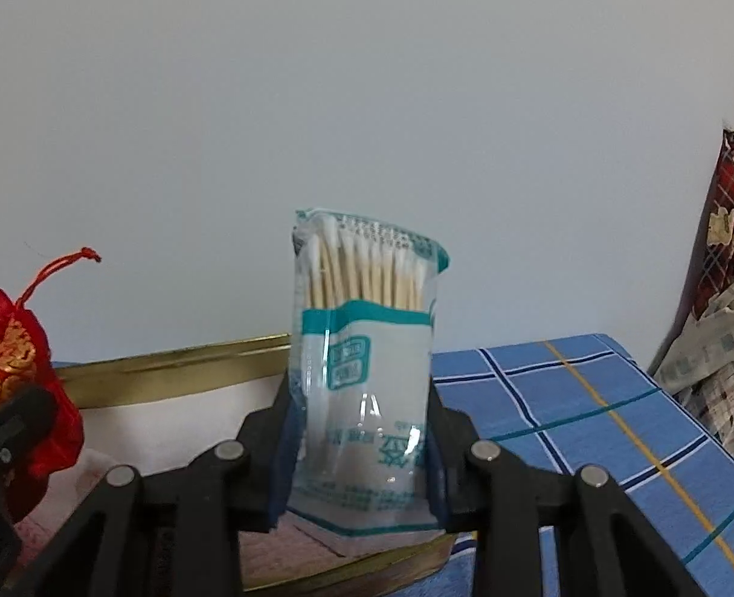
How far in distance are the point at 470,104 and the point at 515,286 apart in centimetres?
17.2

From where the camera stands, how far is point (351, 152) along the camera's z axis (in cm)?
26.8

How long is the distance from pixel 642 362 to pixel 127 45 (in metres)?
0.707

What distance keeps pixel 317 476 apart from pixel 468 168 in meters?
0.265

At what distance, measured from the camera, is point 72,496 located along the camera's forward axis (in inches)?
5.91

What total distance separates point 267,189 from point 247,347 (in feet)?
0.400

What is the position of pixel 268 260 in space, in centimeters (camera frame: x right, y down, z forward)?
(-7.9, -3.0, 29.1)

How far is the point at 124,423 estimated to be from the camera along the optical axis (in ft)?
0.721

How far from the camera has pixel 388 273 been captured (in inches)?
4.63

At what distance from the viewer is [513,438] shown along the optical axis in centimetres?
23.6

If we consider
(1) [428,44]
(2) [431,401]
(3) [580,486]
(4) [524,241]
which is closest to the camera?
(3) [580,486]

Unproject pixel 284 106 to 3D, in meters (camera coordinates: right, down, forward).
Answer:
(-0.061, -0.143, 0.247)

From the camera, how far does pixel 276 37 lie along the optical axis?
0.223 meters

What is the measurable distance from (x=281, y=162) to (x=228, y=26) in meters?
0.123

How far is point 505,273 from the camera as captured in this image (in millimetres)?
328

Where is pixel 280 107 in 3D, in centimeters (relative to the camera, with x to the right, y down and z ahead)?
(-6.4, -14.2, 24.7)

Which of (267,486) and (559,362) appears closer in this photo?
(267,486)

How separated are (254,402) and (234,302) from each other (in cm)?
9.0

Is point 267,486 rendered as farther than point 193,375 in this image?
No

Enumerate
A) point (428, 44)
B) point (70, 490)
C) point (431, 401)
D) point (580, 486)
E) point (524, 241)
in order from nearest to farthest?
1. point (580, 486)
2. point (431, 401)
3. point (70, 490)
4. point (428, 44)
5. point (524, 241)

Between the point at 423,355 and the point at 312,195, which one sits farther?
the point at 312,195

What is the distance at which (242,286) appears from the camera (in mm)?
296

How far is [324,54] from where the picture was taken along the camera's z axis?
0.234 meters
